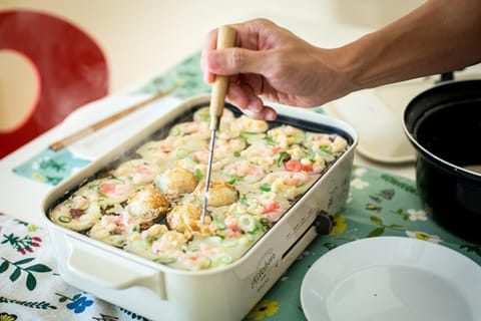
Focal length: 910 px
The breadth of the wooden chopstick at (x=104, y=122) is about 1 cm.
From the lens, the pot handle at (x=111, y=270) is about 92 cm away.
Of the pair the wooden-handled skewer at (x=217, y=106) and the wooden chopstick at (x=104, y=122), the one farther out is the wooden chopstick.
